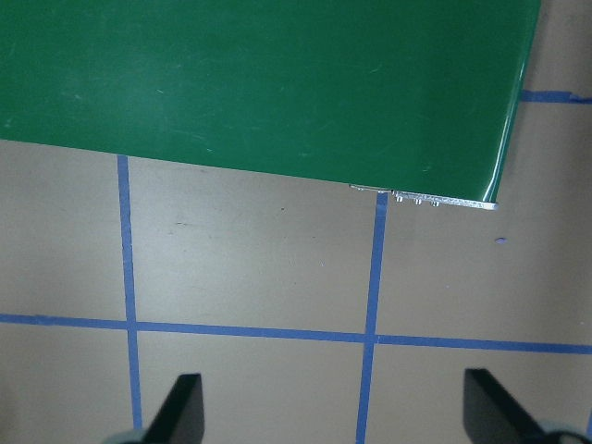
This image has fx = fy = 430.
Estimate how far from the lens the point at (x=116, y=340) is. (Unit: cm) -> 45.0
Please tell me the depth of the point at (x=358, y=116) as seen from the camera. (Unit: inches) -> 12.4
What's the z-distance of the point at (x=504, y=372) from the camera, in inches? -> 17.3
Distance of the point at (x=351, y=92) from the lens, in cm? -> 31.2
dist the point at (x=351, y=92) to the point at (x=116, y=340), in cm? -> 34.8
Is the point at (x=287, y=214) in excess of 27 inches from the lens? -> Nope.
